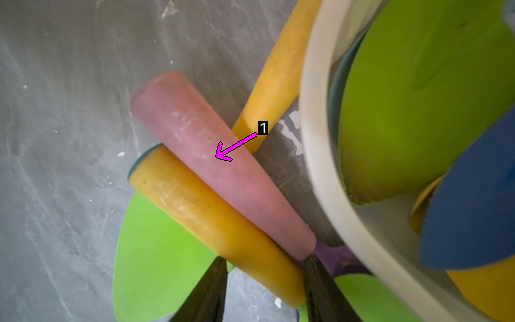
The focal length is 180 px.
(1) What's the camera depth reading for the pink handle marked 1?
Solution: 7.1 cm
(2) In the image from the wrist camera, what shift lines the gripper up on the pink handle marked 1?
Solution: left 1.7 cm, up 5.8 cm
